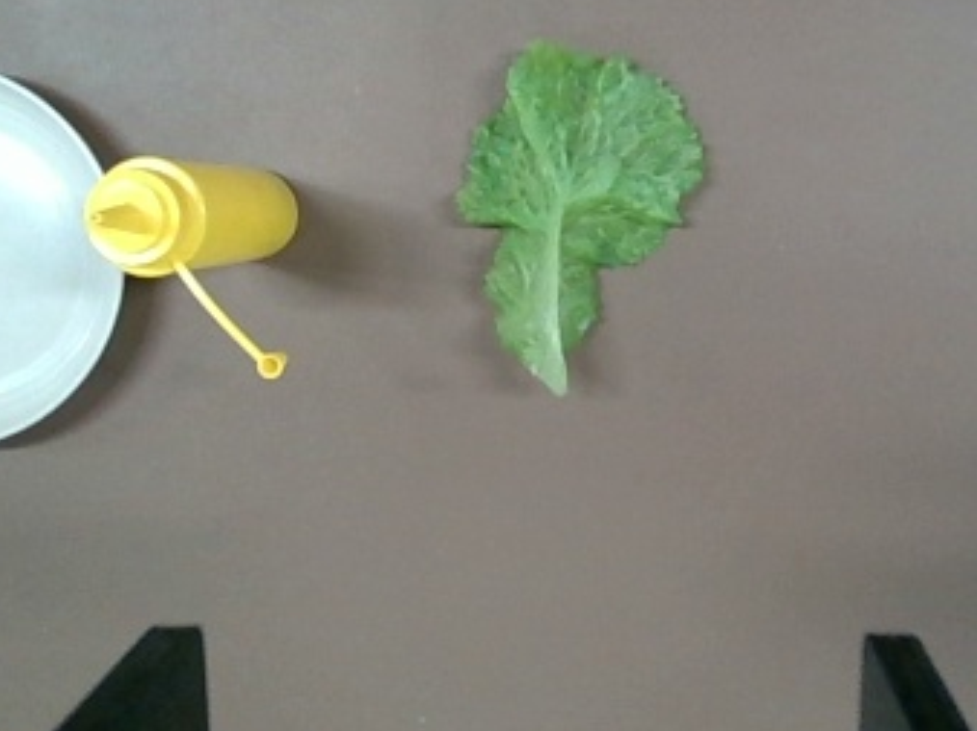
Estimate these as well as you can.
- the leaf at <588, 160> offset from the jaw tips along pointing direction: 41.1 cm.
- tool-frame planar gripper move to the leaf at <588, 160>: 0.0 cm right and 6.0 cm up.
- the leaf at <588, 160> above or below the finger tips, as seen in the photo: Above.
